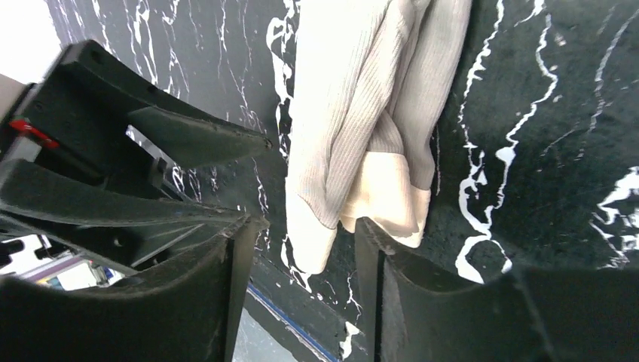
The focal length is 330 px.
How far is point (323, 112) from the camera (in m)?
0.14
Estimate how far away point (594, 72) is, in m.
0.11
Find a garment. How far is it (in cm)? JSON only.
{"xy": [382, 44], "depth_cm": 12.3}
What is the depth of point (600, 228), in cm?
12.4
